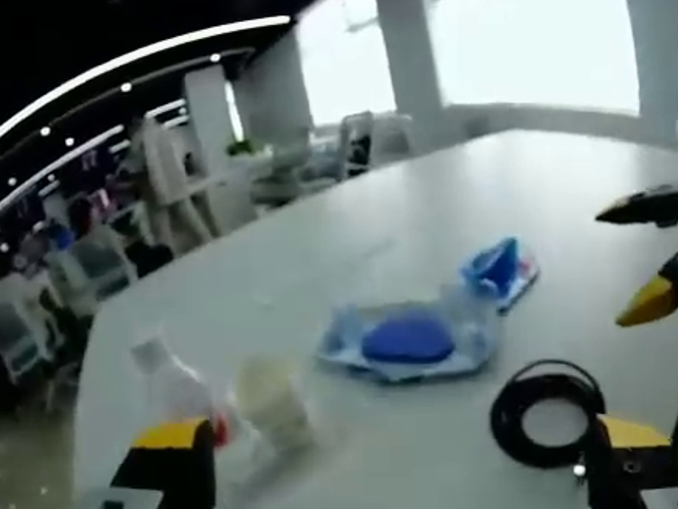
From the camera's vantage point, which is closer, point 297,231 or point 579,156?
point 297,231

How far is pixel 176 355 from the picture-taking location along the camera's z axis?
0.500 meters

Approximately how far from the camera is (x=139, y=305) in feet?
2.446

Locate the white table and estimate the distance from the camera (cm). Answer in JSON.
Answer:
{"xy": [540, 198], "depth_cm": 70.1}

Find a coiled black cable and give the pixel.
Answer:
(549, 411)

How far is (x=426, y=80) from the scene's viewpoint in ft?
8.957

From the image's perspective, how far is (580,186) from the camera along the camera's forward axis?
0.729m

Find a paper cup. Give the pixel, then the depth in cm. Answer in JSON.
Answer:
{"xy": [272, 396], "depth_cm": 26.0}

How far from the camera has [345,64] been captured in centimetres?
359.0

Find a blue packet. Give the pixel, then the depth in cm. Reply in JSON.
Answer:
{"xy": [503, 268], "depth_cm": 42.7}

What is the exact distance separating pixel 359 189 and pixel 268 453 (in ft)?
3.103

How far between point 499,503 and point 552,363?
17.2cm

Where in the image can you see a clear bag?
(408, 340)

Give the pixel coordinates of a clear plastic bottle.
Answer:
(171, 371)

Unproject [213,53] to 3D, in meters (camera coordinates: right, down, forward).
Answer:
(-2.201, -3.300, 4.448)

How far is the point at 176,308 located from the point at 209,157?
529.7 cm

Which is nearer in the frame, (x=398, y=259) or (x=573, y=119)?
(x=398, y=259)

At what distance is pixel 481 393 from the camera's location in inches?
11.36

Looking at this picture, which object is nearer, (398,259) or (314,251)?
(398,259)

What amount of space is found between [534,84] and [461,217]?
2.084 m

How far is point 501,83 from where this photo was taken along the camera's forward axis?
2167mm

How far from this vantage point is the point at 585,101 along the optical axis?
165.3 centimetres

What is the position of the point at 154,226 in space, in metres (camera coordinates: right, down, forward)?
(-1.551, -0.261, 2.447)
